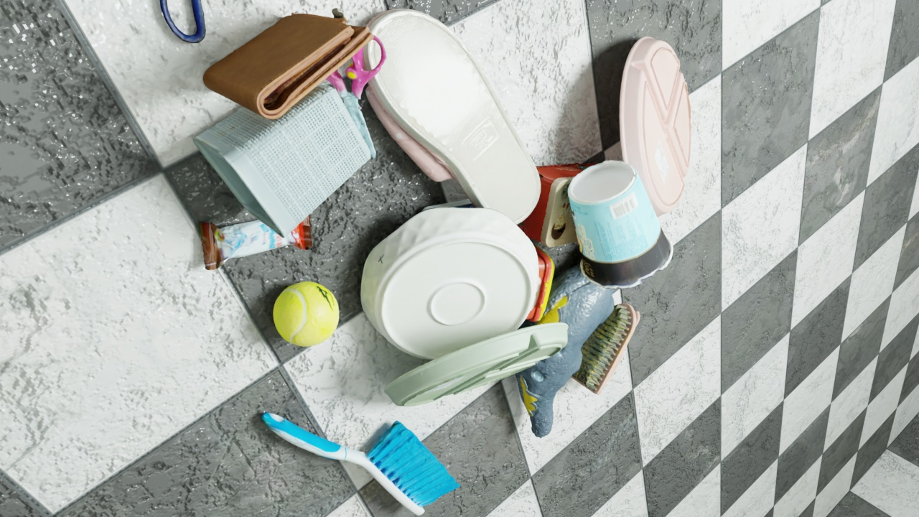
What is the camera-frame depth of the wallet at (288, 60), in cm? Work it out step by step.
Edge pixels: (203, 81), (372, 35)
True span across the line of sight ≈ 13.8 cm
Apparent span = √((372 - 203)² + (81 - 35)²) = 175 px
Focal length ≈ 660 px
Depth = focal length · true span / apparent span = 660 · 13.8 / 175 = 52.0 cm
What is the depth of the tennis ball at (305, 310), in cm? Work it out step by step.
Edge pixels: (272, 314), (339, 314)
True span across the line of sight ≈ 6.8 cm
Apparent span = 339 - 272 = 67 px
Depth = focal length · true span / apparent span = 660 · 6.8 / 67 = 67.0 cm
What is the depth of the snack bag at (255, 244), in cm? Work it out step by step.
Edge pixels: (201, 246), (312, 241)
True span across the line of sight ≈ 10.5 cm
Apparent span = √((312 - 201)² + (246 - 241)²) = 111 px
Depth = focal length · true span / apparent span = 660 · 10.5 / 111 = 62.4 cm
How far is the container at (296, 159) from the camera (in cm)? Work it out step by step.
Edge pixels: (231, 192), (345, 102)
True span across the line of sight ≈ 12.7 cm
Apparent span = √((345 - 231)² + (192 - 102)²) = 145 px
Depth = focal length · true span / apparent span = 660 · 12.7 / 145 = 57.8 cm
